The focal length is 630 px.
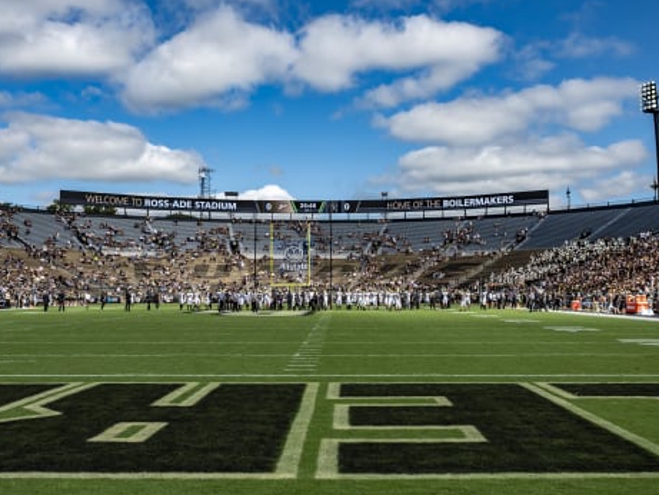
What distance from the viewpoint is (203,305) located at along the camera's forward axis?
49688 millimetres

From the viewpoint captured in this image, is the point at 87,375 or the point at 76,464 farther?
the point at 87,375

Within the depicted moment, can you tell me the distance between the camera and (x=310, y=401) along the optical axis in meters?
8.34

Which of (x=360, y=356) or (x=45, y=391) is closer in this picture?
(x=45, y=391)

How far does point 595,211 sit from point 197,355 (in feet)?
198

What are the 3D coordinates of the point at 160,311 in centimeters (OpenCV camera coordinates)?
(-1071, 405, 4043)

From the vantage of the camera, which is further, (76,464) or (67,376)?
(67,376)

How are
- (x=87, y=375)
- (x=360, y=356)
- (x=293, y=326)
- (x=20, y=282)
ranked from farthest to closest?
(x=20, y=282) > (x=293, y=326) > (x=360, y=356) > (x=87, y=375)

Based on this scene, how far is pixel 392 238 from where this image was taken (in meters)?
76.7

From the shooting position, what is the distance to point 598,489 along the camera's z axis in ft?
15.1

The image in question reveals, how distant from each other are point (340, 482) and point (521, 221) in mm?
70040

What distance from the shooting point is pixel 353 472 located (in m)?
5.10

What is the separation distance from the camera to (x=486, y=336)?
61.1 feet

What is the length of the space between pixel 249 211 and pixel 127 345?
61695mm

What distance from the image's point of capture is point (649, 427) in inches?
264

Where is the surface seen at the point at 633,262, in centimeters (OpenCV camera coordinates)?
(2192, 109, 4485)

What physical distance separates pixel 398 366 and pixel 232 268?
190 feet

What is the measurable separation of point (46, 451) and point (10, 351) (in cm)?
1061

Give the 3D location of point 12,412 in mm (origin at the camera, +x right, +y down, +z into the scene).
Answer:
(-3805, 1983, 7667)

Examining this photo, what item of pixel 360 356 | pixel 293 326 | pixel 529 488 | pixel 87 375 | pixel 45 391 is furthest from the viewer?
pixel 293 326

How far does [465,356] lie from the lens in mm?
13474

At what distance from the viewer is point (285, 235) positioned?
7652 cm

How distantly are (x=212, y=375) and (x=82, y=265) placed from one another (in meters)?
55.6
